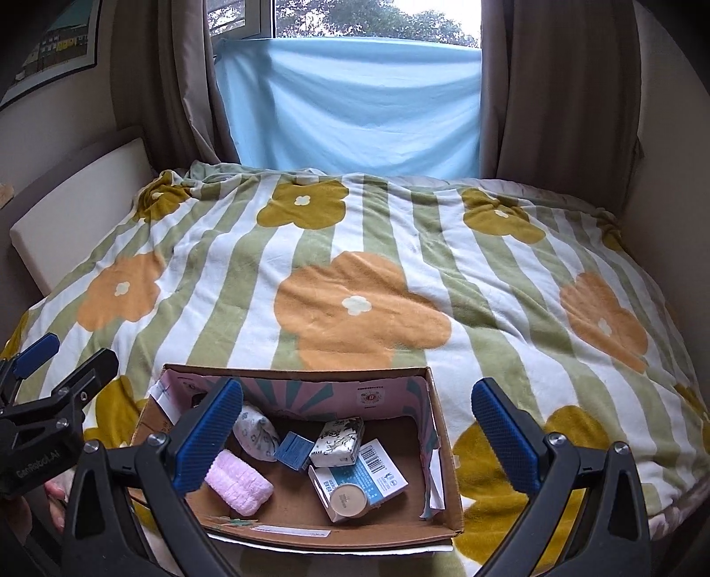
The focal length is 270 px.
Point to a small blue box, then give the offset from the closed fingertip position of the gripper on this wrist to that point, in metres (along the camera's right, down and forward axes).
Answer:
[292,448], offset (-0.068, 0.116, 0.116)

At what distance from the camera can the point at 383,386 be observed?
0.26 meters

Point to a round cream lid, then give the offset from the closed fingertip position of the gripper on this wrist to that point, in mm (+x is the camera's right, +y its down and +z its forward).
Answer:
(349, 496), offset (-10, 149, 80)

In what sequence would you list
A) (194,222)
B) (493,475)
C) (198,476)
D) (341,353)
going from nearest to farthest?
(198,476)
(493,475)
(341,353)
(194,222)

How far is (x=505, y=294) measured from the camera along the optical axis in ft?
1.37

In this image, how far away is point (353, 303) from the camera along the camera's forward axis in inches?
16.61

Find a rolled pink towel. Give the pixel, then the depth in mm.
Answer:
[237, 481], 210 mm

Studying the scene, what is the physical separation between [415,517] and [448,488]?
0.08 metres

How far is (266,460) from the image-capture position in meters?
0.25

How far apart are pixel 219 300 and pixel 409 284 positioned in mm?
319

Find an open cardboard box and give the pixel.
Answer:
(443,488)

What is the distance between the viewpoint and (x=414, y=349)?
35.9cm

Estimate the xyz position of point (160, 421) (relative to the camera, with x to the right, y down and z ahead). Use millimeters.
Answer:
(-228, 141, 232)

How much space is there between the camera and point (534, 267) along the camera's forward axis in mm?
463

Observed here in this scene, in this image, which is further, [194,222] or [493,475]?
[194,222]

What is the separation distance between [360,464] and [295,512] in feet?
0.30

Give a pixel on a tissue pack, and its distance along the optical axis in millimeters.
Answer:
[337,441], 244 millimeters

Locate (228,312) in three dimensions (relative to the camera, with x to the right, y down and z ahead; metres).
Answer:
(-0.207, 0.020, 0.403)

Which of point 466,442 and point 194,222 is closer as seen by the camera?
point 466,442

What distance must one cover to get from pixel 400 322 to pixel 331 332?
9.9cm

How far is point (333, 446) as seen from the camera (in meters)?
0.24

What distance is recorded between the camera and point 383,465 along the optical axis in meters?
0.24
